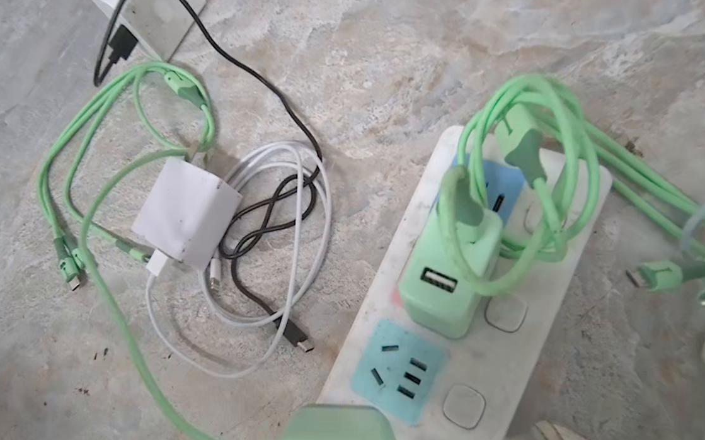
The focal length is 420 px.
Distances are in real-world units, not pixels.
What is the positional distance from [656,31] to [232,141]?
24.8 cm

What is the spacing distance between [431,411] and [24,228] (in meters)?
0.332

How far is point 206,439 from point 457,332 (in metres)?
0.154

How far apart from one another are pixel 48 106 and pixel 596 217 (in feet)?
1.352

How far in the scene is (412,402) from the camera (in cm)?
17.7

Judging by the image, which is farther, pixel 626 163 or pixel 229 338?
pixel 229 338

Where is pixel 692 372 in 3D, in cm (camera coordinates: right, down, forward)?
(14.6, 6.2, 18.1)

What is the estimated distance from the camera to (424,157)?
25.1 cm

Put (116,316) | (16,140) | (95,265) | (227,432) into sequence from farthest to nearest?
(16,140)
(95,265)
(116,316)
(227,432)

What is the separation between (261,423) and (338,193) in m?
0.131

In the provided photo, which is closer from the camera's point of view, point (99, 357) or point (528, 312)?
point (528, 312)

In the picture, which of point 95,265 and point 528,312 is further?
point 95,265

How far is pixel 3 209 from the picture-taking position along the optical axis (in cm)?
33.6

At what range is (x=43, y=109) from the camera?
363 millimetres

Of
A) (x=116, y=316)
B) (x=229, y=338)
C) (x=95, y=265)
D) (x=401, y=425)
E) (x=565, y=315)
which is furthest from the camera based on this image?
(x=95, y=265)

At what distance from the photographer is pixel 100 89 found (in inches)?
13.83

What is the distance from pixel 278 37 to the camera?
31.5cm

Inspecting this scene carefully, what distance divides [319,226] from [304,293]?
3.9 cm

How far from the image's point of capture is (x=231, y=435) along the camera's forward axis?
0.222 meters

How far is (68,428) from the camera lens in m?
0.251

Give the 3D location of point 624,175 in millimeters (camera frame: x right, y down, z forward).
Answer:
(133, -18, 219)

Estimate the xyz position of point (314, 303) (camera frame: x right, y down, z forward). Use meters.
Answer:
(-0.023, 0.046, 0.237)

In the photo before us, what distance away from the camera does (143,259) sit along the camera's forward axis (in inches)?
10.63
